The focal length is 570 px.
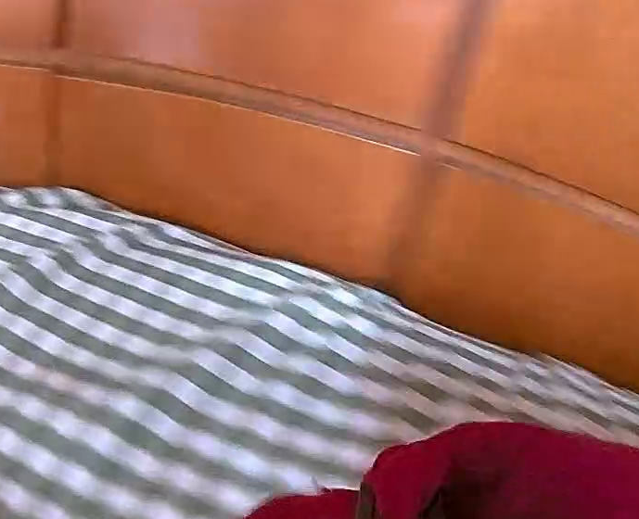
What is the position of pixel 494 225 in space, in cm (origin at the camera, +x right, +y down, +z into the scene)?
(15.2, -3.2, 48.3)

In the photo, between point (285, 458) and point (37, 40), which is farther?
point (37, 40)

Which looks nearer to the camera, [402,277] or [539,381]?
[539,381]

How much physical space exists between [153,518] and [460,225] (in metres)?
0.349

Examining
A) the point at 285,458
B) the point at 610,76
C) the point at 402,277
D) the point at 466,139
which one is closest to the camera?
the point at 285,458

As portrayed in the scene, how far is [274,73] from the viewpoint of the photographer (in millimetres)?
489

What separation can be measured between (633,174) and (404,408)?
270 mm

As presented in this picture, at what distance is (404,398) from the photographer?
0.390m

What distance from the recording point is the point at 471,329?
53.4 cm

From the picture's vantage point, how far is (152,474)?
1.016ft

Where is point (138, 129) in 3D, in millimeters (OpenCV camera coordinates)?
(-187, -138, 560)

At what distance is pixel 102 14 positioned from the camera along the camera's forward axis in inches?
20.25

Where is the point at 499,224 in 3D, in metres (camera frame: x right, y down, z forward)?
(0.155, -0.033, 0.481)

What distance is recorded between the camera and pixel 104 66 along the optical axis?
0.541 metres

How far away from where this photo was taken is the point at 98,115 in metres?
0.569

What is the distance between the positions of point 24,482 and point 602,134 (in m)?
0.480

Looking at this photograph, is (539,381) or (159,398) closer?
(159,398)

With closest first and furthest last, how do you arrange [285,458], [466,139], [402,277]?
[285,458] < [466,139] < [402,277]

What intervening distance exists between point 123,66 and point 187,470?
1.333ft

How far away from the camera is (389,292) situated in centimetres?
54.9

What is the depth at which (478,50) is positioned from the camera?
42.3 centimetres

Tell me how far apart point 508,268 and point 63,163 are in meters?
0.498

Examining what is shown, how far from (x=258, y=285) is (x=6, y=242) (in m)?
0.234
